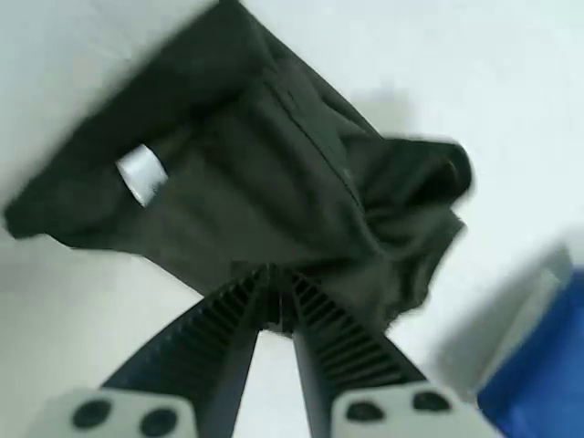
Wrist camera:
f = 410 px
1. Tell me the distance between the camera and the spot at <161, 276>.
21.2 centimeters
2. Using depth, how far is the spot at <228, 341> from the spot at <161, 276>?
12.6 centimeters
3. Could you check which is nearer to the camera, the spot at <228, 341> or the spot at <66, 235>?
The spot at <228, 341>
